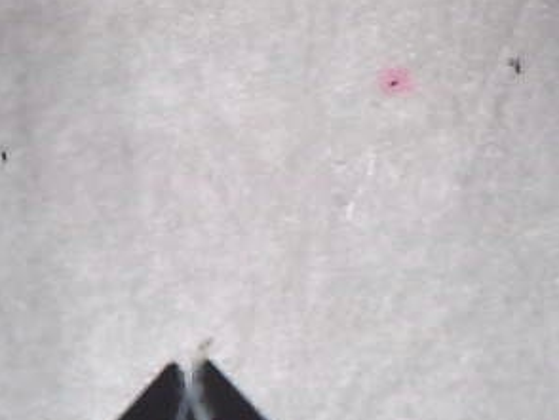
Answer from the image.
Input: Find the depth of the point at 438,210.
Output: approx. 28.8 cm
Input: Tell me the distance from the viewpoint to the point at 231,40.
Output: approx. 31.5 cm
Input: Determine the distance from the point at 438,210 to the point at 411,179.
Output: approx. 1.3 cm
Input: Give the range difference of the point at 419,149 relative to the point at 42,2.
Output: approx. -5.3 cm
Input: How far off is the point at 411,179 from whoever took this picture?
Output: approx. 29.1 cm
